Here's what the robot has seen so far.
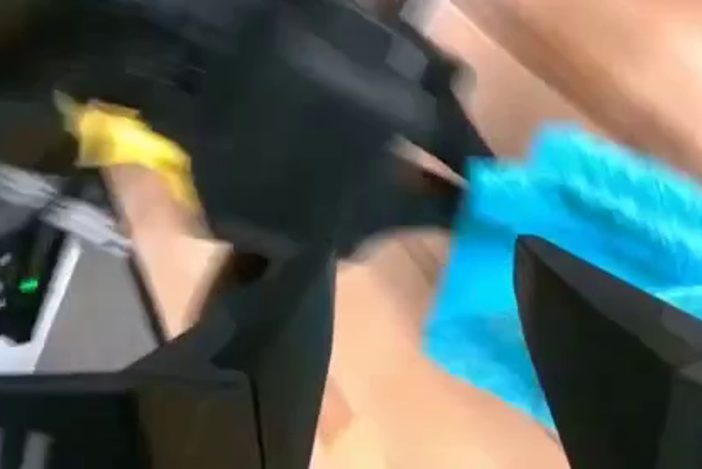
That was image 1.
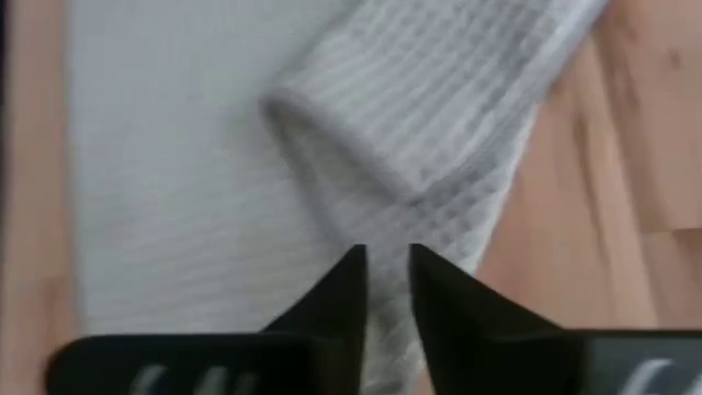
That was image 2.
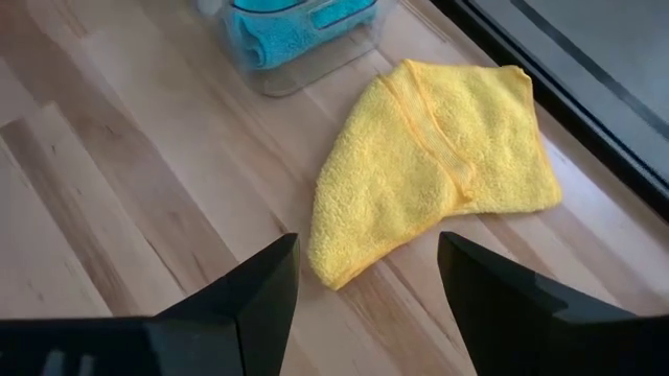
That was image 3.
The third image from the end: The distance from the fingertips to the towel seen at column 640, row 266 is 10.0 centimeters.
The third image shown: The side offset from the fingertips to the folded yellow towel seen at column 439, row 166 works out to 7.2 centimeters to the right.
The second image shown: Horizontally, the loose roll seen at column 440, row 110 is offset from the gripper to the right.
